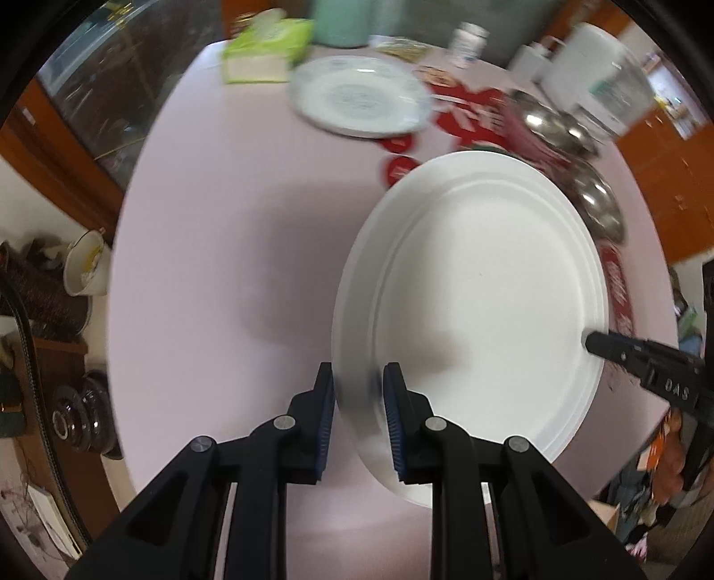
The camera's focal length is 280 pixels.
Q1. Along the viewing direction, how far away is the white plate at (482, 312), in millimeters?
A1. 137

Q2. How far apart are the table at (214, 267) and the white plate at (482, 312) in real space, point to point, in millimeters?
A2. 203

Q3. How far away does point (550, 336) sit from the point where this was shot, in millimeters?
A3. 147

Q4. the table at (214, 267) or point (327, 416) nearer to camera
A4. point (327, 416)

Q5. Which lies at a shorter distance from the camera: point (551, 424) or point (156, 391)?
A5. point (551, 424)

